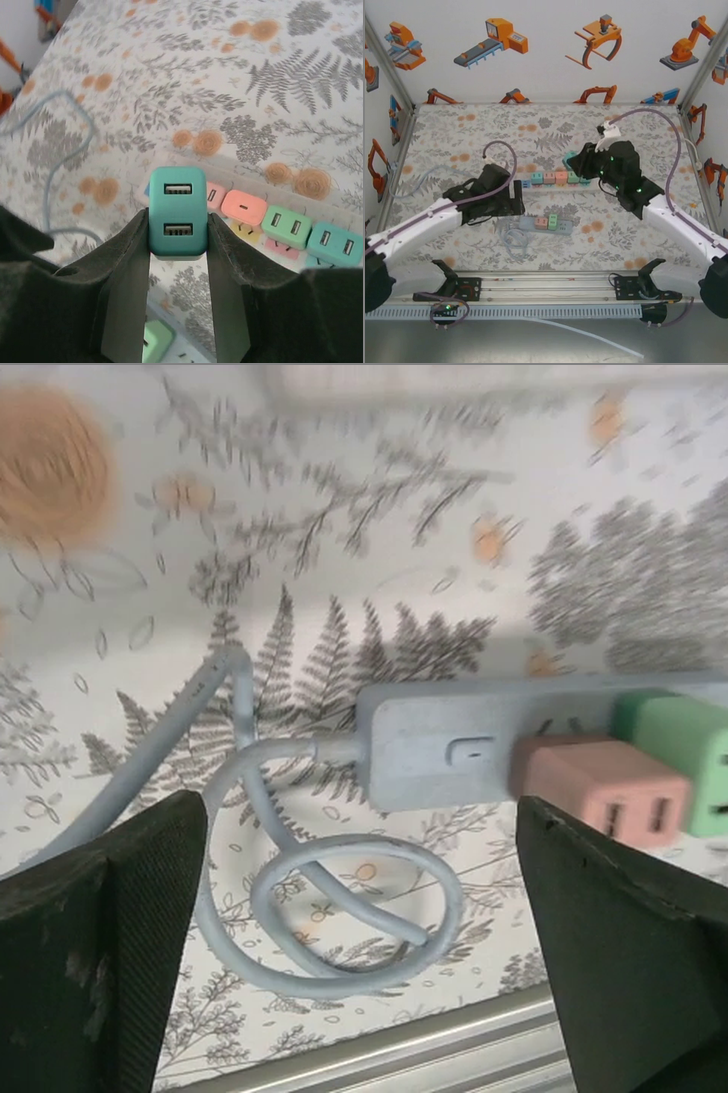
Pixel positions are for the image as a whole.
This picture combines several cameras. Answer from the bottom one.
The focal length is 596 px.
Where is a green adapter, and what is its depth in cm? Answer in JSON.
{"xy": [693, 759], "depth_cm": 19.2}
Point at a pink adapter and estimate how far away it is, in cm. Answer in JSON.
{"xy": [603, 790], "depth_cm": 18.1}
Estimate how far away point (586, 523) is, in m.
0.232
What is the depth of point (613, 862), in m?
0.095
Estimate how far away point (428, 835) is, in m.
0.257
